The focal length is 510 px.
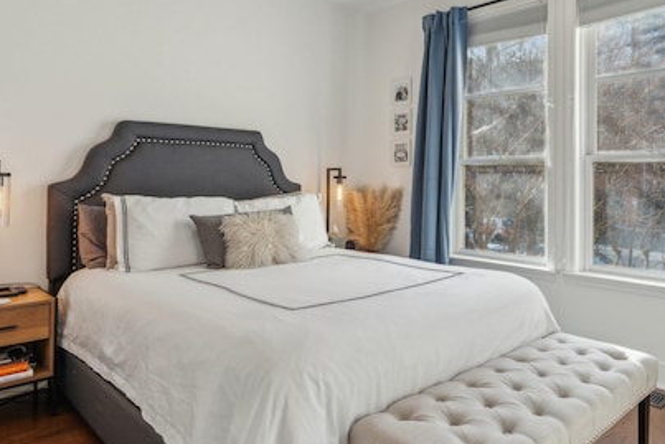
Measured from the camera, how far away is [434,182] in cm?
369

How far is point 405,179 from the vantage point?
4.12 meters

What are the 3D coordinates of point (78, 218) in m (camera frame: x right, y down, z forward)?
(-1.39, -0.03, 3.04)

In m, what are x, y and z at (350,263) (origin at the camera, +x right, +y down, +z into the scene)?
(0.11, 0.23, 2.94)

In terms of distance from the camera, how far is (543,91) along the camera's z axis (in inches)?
128

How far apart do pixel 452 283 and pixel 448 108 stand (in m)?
1.71

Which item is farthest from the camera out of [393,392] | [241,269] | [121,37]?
[121,37]

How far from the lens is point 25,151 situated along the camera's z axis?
301 centimetres

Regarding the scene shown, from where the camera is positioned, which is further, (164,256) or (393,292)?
(164,256)

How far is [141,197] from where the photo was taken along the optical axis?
3044 millimetres

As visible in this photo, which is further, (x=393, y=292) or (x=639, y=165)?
(x=639, y=165)

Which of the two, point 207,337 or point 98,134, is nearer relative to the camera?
point 207,337

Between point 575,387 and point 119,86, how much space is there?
3016 millimetres

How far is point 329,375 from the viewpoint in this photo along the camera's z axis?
4.92 feet

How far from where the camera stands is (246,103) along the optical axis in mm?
3862

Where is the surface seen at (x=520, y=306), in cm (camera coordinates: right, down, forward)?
(83, 37, 218)

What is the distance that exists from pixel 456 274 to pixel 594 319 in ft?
3.78

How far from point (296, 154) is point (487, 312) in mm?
2490

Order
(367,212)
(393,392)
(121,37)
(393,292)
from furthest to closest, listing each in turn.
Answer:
(367,212) → (121,37) → (393,292) → (393,392)

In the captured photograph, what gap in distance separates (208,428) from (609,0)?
9.98 ft

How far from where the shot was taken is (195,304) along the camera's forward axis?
205cm

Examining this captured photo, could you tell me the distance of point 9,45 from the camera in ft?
9.59

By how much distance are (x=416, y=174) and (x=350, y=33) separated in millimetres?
1466
